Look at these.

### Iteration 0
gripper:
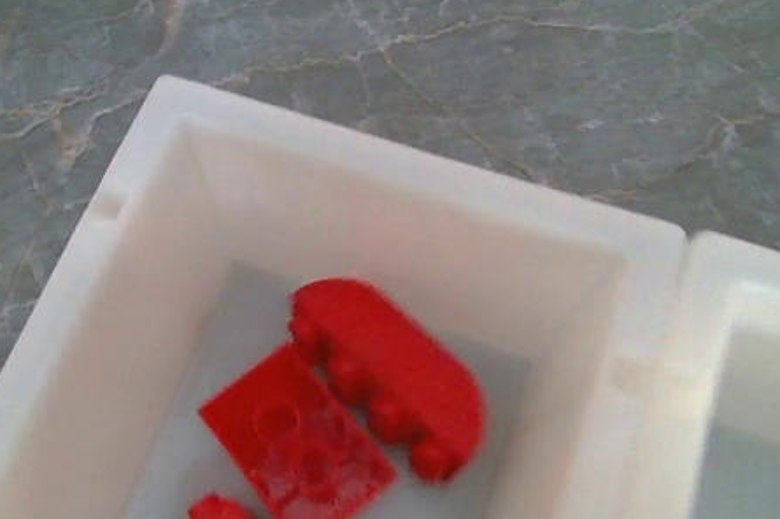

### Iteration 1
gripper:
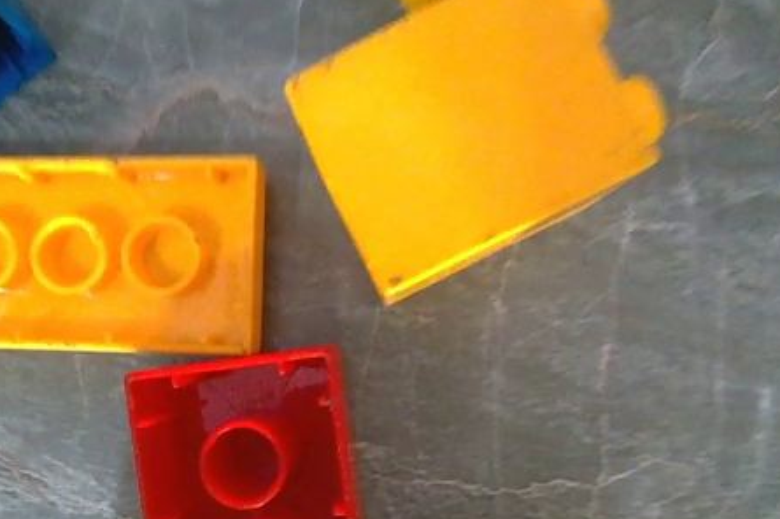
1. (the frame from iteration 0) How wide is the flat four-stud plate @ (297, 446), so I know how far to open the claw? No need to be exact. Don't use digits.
three centimetres
